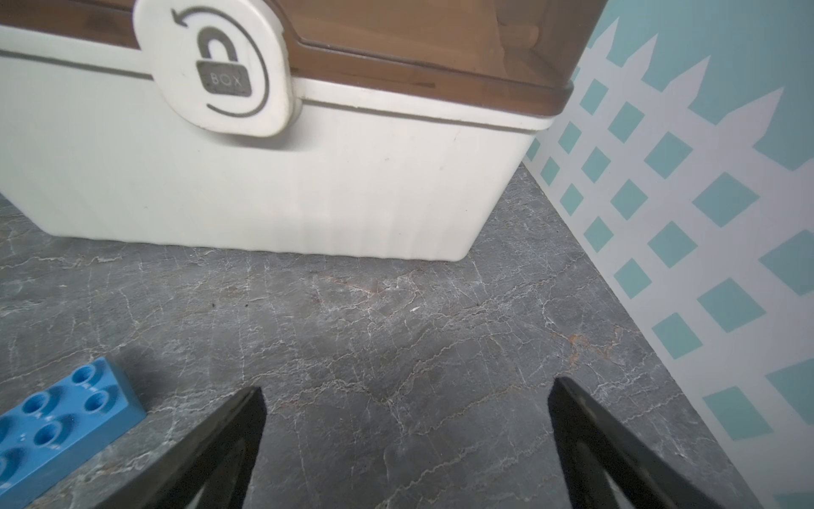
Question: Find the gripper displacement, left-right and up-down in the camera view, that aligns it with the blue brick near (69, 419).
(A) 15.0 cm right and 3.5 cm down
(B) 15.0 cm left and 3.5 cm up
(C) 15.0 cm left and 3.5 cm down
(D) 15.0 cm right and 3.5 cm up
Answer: C

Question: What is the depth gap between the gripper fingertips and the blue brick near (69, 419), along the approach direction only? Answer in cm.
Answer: 1.8 cm.

